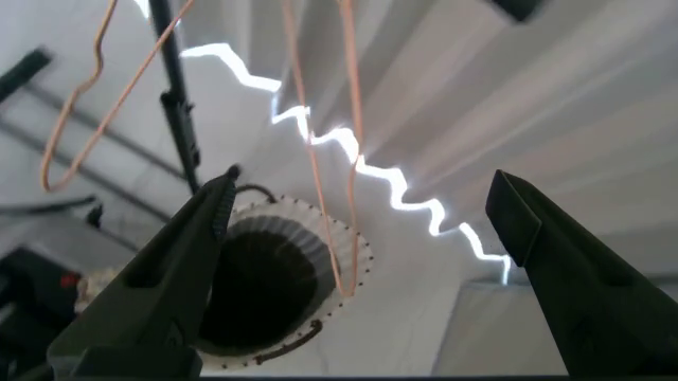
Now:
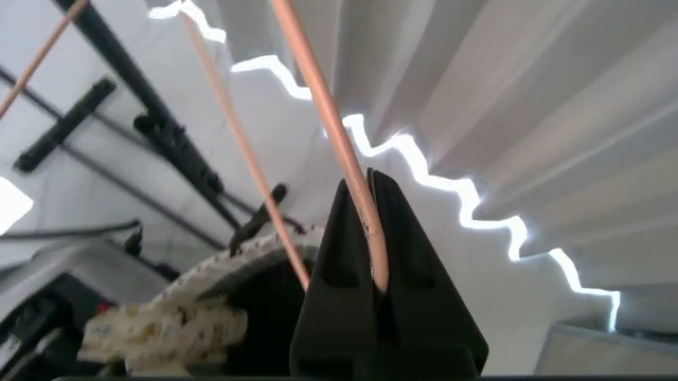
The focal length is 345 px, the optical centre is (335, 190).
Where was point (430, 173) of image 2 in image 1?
[366, 162]
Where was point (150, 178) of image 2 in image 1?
[98, 156]
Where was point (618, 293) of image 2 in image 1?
[508, 257]
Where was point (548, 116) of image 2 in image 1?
[463, 116]
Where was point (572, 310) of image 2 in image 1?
[476, 271]
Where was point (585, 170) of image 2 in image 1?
[487, 159]
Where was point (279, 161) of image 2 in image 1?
[231, 145]
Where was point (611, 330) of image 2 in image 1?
[504, 283]
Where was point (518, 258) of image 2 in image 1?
[438, 233]
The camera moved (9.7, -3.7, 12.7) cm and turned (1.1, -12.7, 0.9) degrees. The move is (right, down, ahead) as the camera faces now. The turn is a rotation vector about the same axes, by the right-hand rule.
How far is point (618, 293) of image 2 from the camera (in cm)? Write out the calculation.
Match in image 1: (508, 257)
Lens distortion: small
Corrected for the turn = (508, 257) rotated by (-1.1, 12.7, -0.9) degrees = (620, 271)
Shift in y = 271 - 293 = -22 px
Pixels from centre = 271 - 190 = 81 px
Depth = (focal length * move down - pixels from centre * move ahead) / shift = (345 * (-3.7) - 81 * 12.7) / (-22) = (-1276.5 - 1028.7) / (-22) = -2305.2 / (-22) = 104.8 cm
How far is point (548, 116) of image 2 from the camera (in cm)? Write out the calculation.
Match in image 1: (463, 116)
Lens distortion: small
Corrected for the turn = (463, 116) rotated by (-1.1, 12.7, -0.9) degrees = (557, 112)
Shift in x = 557 - 548 = 9 px, too small to triangulate
Depth by eye ≈ 71.4 cm
